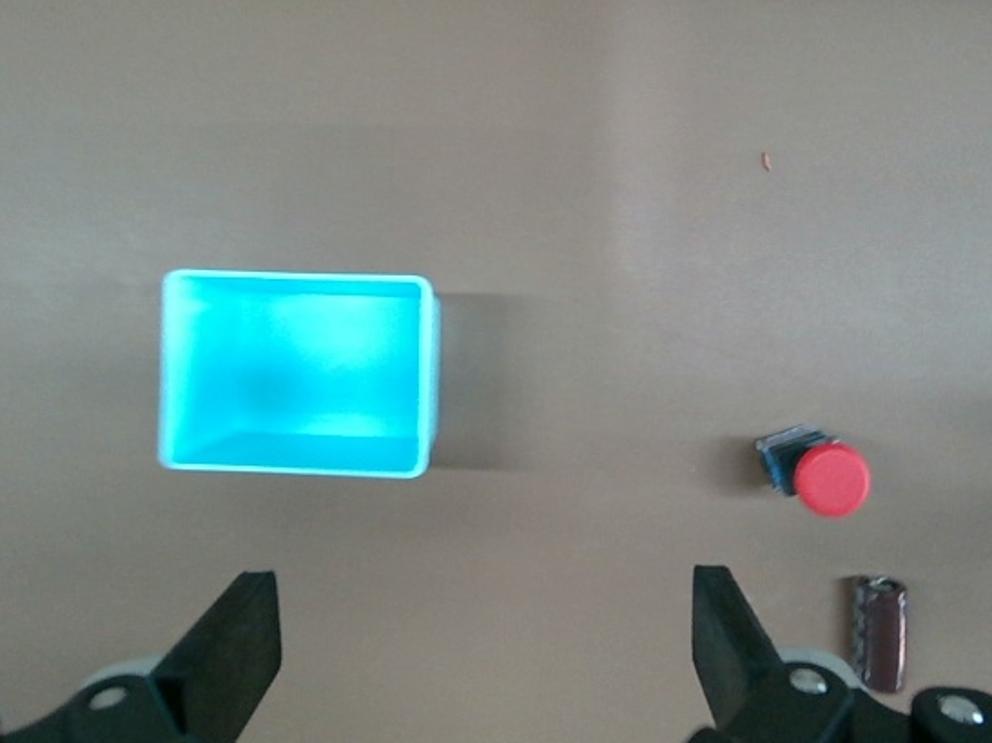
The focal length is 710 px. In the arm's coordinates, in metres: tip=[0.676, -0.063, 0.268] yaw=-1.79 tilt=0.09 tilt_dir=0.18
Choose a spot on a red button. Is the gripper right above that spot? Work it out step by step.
Red button: pixel (831, 475)
Where the gripper would land: (534, 415)
Error right in the picture ≈ 0.157 m
Error up in the picture ≈ -0.023 m
Picture right, in the arm's axes = (cos(yaw), sin(yaw)) = (cos(-1.79), sin(-1.79)) = (-0.217, -0.976)
Picture up, in the arm's axes = (-sin(yaw), cos(yaw)) = (0.976, -0.217)
Move = error right * picture right + error up * picture up = 0.157 * (-0.217, -0.976) + (-0.023) * (0.976, -0.217) = (-0.057, -0.148) m
Goal = tip + move = (0.676, -0.063) + (-0.057, -0.148) = (0.619, -0.211) m
Distance to move = sqrt((-0.057)^2 + (-0.148)^2) = 0.159 m
Lined up (within 0.02 m)? 0.159 >= 0.02, so no
